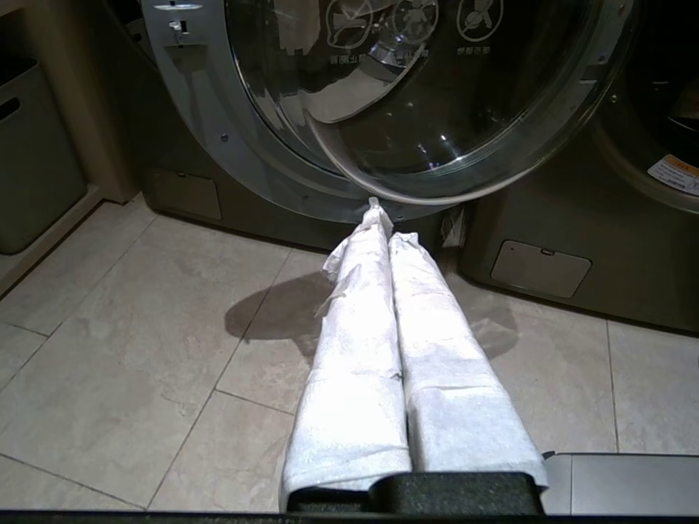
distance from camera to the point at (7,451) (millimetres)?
~730 millimetres.
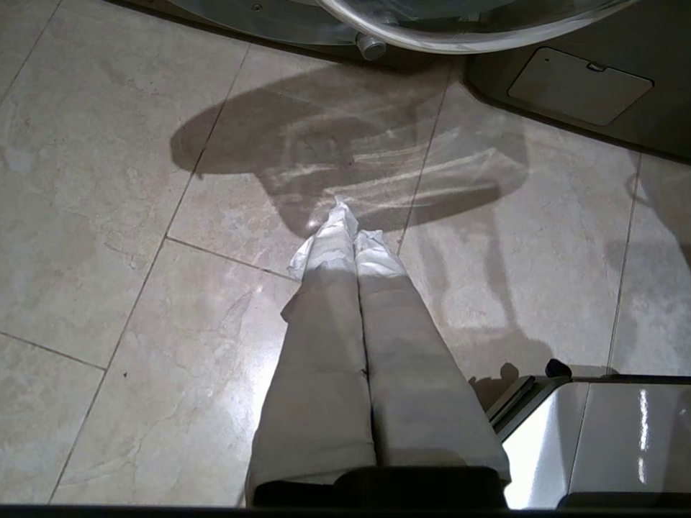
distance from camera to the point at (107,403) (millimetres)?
~615 millimetres.
